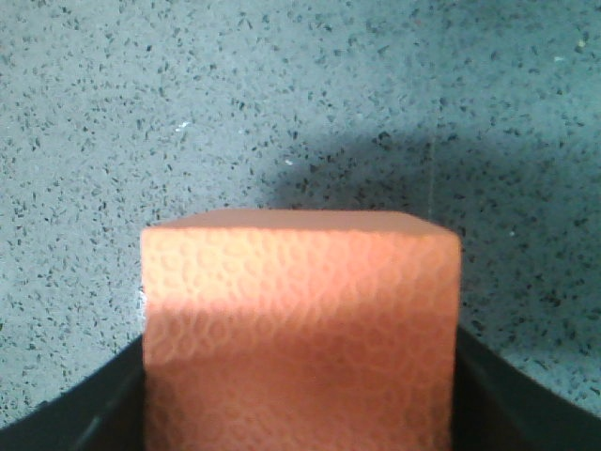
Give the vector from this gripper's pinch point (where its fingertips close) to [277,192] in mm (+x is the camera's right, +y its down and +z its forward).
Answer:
(-10, -40, 57)

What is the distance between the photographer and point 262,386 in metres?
0.09

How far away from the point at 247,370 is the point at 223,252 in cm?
2.3

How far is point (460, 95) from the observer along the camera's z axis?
6.32 inches

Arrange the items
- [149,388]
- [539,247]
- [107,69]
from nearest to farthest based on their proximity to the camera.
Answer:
[149,388] < [539,247] < [107,69]

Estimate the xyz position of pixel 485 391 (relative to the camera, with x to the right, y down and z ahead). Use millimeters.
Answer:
(31, 29, 77)

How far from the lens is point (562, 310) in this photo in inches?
6.28

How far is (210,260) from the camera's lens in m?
0.09

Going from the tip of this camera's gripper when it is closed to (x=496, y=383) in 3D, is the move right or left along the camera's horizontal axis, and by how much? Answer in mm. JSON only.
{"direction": "right", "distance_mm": 30}

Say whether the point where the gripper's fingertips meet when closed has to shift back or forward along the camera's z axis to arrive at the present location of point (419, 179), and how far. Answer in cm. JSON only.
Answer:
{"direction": "forward", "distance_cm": 4.8}

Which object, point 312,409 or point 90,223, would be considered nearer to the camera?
point 312,409

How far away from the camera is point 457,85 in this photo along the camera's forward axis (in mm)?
160

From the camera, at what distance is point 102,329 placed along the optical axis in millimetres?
189

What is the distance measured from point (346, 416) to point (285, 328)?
0.066 feet

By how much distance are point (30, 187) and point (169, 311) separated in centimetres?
13.6

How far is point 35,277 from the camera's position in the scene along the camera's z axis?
193 mm

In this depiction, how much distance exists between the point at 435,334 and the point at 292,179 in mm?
97

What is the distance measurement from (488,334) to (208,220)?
0.373 ft

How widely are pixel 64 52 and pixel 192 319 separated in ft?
0.48

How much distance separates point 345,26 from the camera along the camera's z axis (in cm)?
16.5

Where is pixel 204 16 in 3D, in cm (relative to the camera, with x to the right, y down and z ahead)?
(-3.5, -7.4, 17.4)

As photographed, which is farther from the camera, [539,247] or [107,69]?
[107,69]

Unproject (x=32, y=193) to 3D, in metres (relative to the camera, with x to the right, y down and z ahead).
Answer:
(-0.108, -0.009, 0.190)

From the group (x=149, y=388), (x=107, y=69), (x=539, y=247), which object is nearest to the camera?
(x=149, y=388)

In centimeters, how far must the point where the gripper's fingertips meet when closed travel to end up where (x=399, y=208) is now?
6.9

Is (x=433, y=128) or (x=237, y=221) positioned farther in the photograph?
(x=433, y=128)

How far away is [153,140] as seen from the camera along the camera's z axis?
0.591 ft
